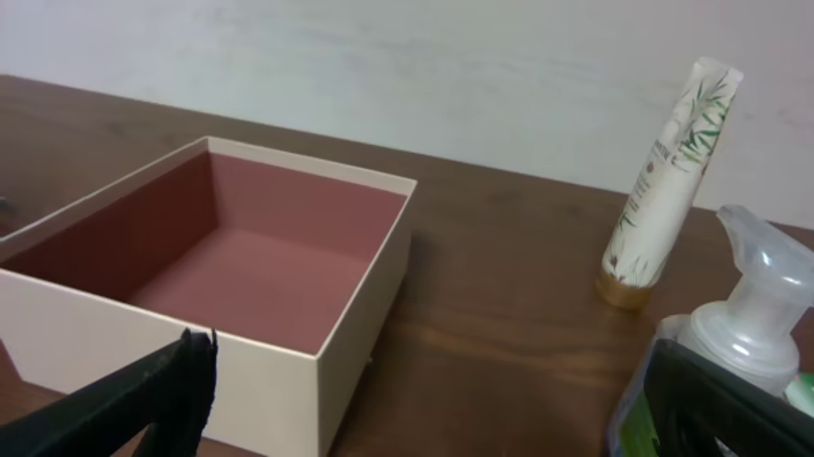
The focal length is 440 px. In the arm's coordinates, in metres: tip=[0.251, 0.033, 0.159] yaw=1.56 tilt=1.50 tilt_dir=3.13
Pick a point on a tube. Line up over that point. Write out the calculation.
Tube: at (651, 221)
Where the gripper would land: below the picture
Gap right in the picture ~ 0.176 m
Gap up in the picture ~ 0.226 m
Picture right, in the arm's axes = (cos(yaw), sin(yaw)) = (cos(1.56), sin(1.56)) = (0.011, 1.000)
Picture up, in the arm's axes = (-sin(yaw), cos(yaw)) = (-1.000, 0.011)
Move = gap right * picture right + gap up * picture up = 0.176 * (0.011, 1.000) + 0.226 * (-1.000, 0.011) = (-0.224, 0.178) m
Target = tip + move = (0.251, 0.033) + (-0.224, 0.178) = (0.027, 0.211) m
Distance to move = sqrt((-0.224)**2 + 0.178**2) = 0.286 m
Lined up before moving (within 0.02 m)? 0.286 >= 0.02, so no
